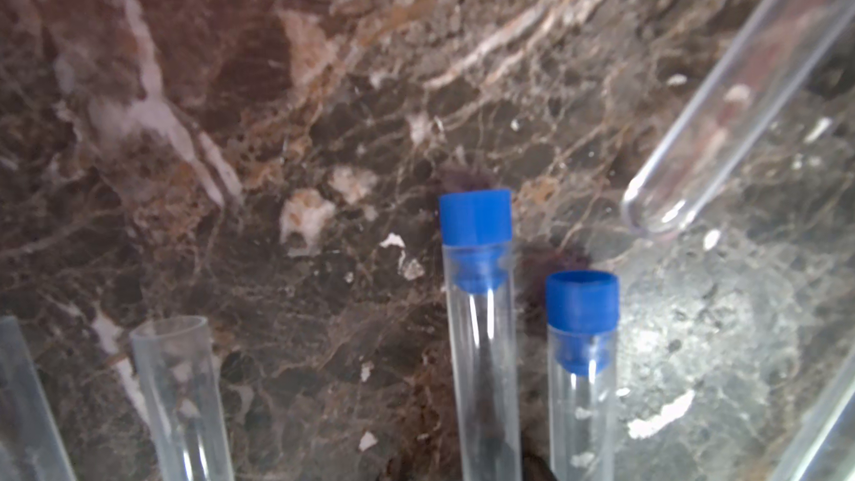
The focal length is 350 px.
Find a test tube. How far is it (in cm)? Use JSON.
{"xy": [475, 215], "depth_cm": 7.1}
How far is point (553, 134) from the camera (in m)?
0.08
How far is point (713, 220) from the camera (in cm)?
7.9
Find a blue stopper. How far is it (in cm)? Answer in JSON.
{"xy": [581, 292], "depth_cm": 7.5}
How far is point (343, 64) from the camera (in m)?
0.08
